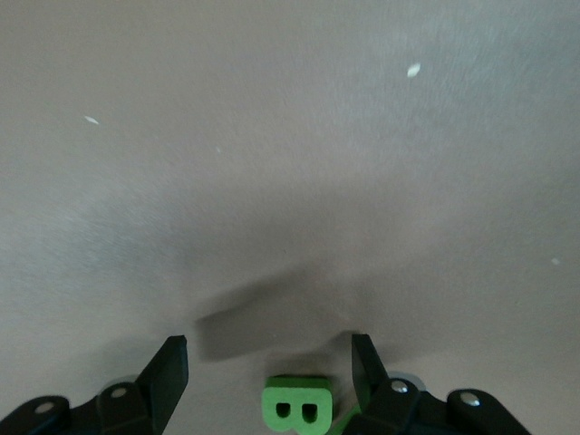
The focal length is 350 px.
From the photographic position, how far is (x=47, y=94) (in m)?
0.149

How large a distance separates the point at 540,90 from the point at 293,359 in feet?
0.498

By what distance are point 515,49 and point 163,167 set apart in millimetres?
149

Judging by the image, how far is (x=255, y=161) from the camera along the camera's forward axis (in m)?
0.147

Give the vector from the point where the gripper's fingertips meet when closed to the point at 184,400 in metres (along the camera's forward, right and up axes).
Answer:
(0.003, -0.041, -0.027)

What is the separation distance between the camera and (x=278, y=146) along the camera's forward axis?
0.479 ft

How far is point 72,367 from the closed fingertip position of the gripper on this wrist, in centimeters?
9.6

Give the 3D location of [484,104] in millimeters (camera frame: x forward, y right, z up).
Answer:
(138, 76, 45)

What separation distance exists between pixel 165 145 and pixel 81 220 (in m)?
0.052

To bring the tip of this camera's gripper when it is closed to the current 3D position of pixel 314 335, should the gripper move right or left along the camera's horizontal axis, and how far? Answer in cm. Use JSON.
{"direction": "right", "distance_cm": 2.1}

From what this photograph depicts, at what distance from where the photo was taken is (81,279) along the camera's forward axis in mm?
161

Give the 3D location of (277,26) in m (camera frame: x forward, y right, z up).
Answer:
(0.139, -0.006, 0.077)

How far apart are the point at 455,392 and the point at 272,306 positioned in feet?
0.259

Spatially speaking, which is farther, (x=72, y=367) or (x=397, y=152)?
(x=72, y=367)

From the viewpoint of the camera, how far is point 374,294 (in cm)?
15.2

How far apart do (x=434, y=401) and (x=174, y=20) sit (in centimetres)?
16.9

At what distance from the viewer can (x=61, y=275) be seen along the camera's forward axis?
0.161m

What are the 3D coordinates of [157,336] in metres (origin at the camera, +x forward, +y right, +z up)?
(0.162, -0.063, -0.055)

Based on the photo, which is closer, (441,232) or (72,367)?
(441,232)

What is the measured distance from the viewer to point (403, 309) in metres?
0.153

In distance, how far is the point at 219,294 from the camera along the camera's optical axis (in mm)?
157

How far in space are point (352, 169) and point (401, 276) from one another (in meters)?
0.051

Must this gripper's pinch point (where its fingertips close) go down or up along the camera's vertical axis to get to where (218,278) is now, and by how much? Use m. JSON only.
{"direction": "up", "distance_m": 0.033}

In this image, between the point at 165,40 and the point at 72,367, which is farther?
the point at 72,367

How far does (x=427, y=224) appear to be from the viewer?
0.147 m
